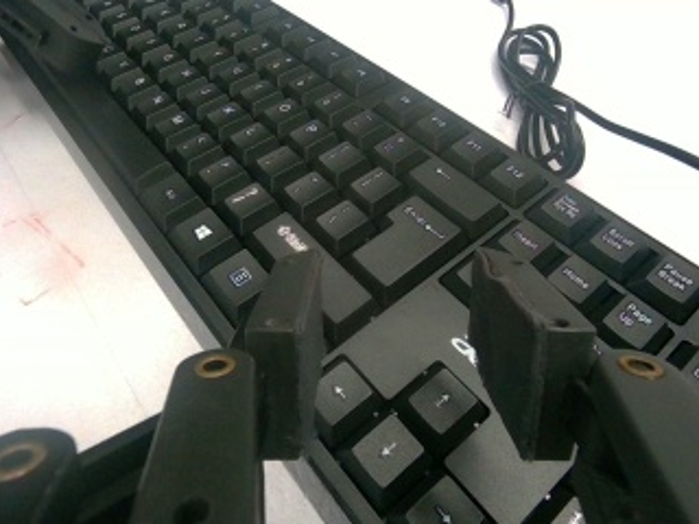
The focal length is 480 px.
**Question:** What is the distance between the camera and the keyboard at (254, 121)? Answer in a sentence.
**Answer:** From the viewpoint of this photo, the keyboard at (254, 121) is 0.200 m away.

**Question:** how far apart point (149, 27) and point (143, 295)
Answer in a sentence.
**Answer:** Measured in 3D, the distance from point (149, 27) to point (143, 295) is 0.162 m.

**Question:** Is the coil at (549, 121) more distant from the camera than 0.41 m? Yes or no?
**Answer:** No.

